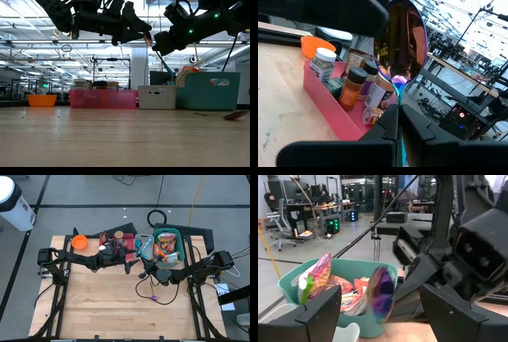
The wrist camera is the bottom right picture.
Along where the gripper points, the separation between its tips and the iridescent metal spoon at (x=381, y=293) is 0.021 meters.
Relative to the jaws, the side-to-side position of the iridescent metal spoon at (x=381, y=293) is 0.004 meters to the right.
